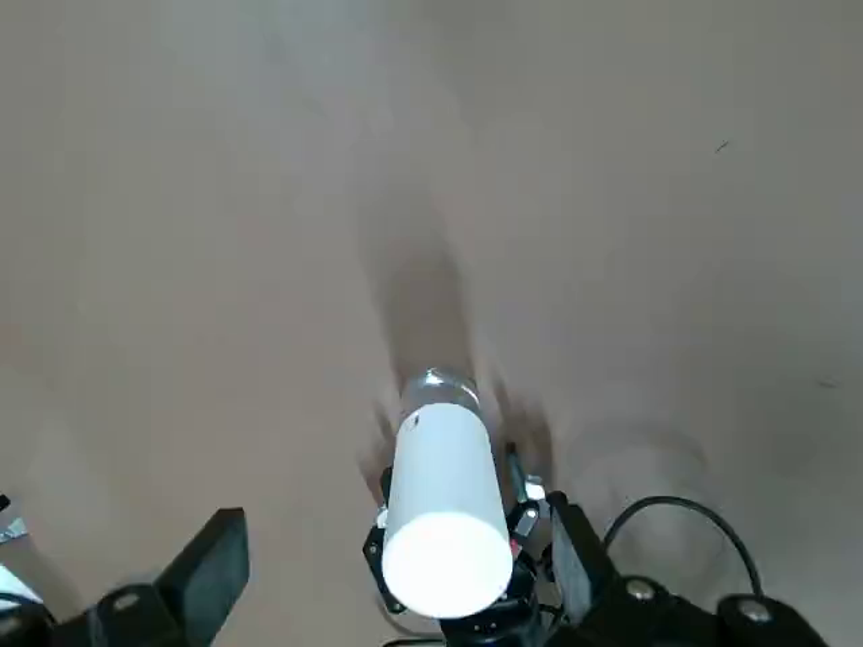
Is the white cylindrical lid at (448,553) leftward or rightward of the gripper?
right
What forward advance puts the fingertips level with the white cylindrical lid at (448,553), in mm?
65 mm
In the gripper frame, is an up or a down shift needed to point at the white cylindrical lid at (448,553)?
down
